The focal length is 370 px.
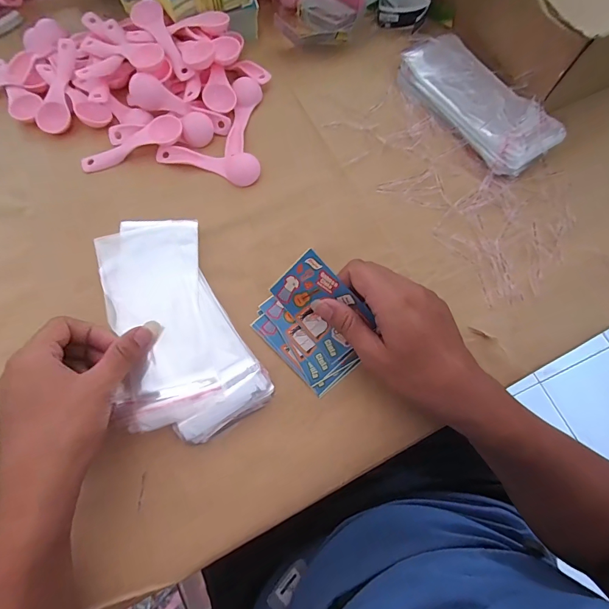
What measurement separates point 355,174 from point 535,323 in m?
0.233

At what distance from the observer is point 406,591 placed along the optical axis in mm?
289

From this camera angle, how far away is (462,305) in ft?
1.162

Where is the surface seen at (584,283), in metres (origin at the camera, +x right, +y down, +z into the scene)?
(0.273, -0.020, 0.357)

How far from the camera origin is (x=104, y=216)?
14.82 inches

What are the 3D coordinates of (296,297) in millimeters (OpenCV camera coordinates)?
(-7, -6, 334)

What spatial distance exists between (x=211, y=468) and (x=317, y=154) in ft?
1.087

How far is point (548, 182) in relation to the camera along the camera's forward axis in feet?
1.300

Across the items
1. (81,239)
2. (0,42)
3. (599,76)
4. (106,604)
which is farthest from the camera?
(599,76)

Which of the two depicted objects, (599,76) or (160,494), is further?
(599,76)

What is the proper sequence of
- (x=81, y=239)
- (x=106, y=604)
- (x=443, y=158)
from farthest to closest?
(x=443, y=158) → (x=81, y=239) → (x=106, y=604)

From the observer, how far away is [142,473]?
296 millimetres

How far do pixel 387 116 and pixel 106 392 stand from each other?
1.315ft

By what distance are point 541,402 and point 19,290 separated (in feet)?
4.748

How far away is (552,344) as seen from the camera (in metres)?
0.337

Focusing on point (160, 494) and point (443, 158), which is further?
point (443, 158)

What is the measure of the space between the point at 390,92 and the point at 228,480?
0.448 meters

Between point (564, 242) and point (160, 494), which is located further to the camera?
point (564, 242)

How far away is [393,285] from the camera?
288mm

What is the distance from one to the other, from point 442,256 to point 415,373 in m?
0.153

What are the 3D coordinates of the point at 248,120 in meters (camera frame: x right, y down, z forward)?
(-0.064, -0.208, 0.413)

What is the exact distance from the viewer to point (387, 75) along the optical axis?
1.444 feet

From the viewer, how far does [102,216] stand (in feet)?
1.235
